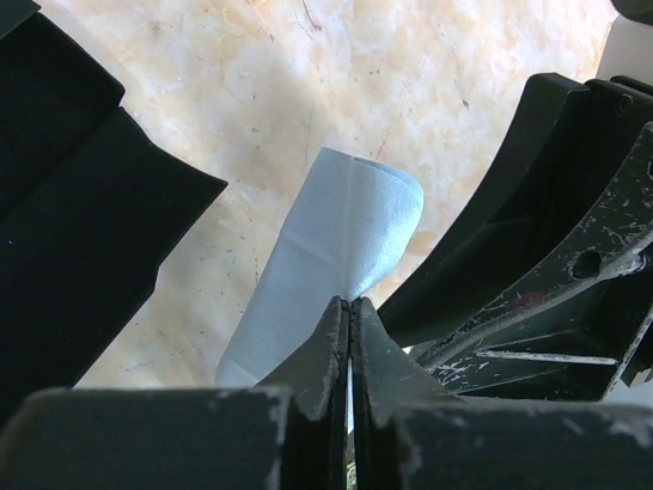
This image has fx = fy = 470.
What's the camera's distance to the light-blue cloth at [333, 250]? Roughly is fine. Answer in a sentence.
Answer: Seen from the camera, the light-blue cloth at [333, 250] lies at a depth of 6in.
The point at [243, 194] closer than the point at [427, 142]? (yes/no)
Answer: yes
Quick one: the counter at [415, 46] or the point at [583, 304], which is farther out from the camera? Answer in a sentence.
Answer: From the camera's viewpoint, the farther of the point at [583, 304] and the counter at [415, 46] is the counter at [415, 46].
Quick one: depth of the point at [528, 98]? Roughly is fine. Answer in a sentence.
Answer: As far as I can tell, the point at [528, 98] is 6in from the camera.
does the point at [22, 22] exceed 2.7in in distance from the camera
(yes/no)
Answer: yes
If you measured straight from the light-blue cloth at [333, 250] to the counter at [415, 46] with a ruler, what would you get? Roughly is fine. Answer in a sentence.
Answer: Between the light-blue cloth at [333, 250] and the counter at [415, 46], the distance is 8in.
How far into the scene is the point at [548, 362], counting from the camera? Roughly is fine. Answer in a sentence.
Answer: The estimated depth of the point at [548, 362] from the camera is 6in.
